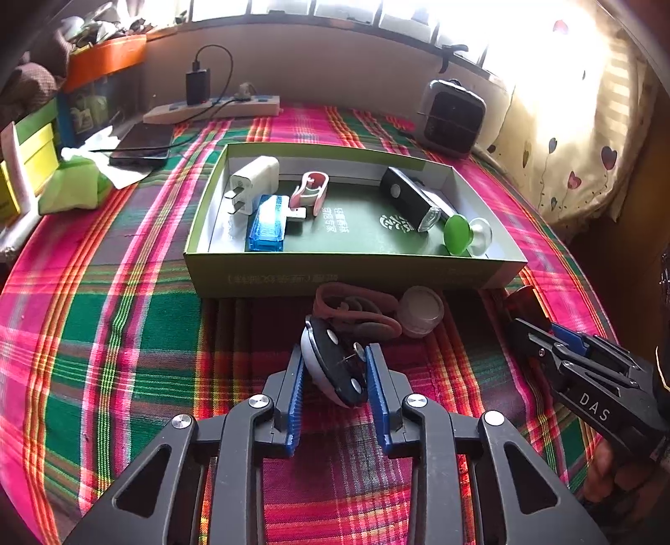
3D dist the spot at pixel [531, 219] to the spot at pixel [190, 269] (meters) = 0.45
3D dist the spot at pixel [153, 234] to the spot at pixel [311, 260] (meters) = 0.14
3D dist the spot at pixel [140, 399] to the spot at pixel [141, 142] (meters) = 0.30
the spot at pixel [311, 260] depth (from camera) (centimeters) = 13
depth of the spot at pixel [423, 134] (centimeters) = 37
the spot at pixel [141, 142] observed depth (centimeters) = 22
